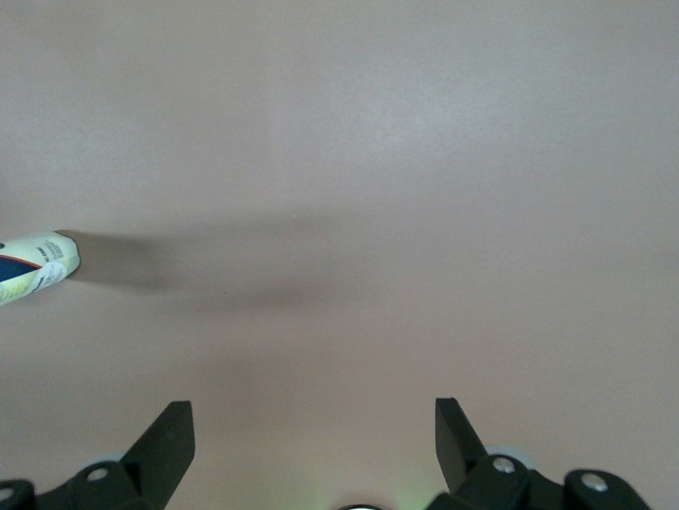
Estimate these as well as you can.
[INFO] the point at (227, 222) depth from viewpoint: 22.9 inches
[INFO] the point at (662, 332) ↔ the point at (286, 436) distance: 23.5 inches
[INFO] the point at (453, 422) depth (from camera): 5.2 inches
